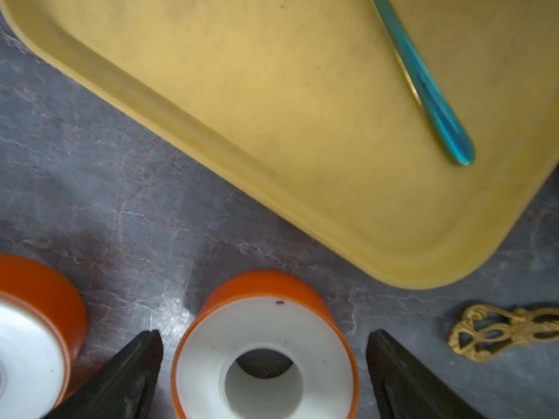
1. If the photo were rotated 90 degrees counterclockwise, would the teal-handled fork near [432, 90] appear below or above the orange spool near [261, 315]? Format: JSON
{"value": "above"}
2. If you swept your eyes up from the bottom edge of the picture, which of the ornate gold handle near [516, 326] or the teal-handled fork near [432, 90] would you come to first? Format: JSON
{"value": "the ornate gold handle"}
3. Is the ornate gold handle near [516, 326]'s pixel x-coordinate less than half the image width? Format: JSON
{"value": "no"}
4. Sliding the teal-handled fork near [432, 90] toward the ornate gold handle near [516, 326]? Push it left or right, as the camera sees it? Format: JSON
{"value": "right"}
